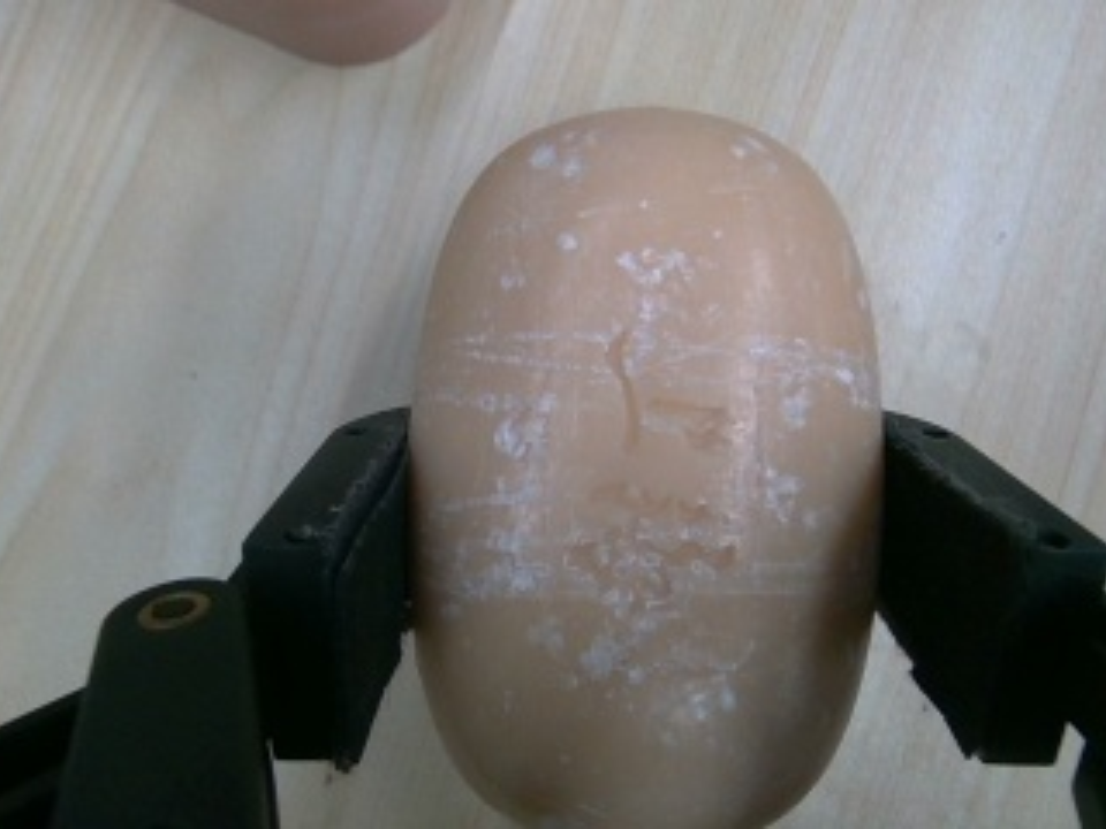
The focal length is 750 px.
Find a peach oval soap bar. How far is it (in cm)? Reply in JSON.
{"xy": [648, 405], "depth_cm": 7.3}
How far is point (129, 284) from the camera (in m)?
0.134
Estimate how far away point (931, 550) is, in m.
0.079
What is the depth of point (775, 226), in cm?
7.8
